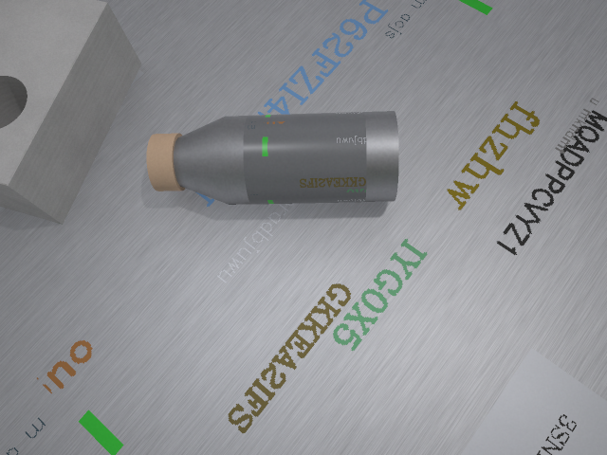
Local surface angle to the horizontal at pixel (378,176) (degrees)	53°
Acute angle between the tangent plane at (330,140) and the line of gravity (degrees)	83°
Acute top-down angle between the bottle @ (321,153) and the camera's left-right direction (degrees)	0°
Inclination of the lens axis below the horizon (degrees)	69°
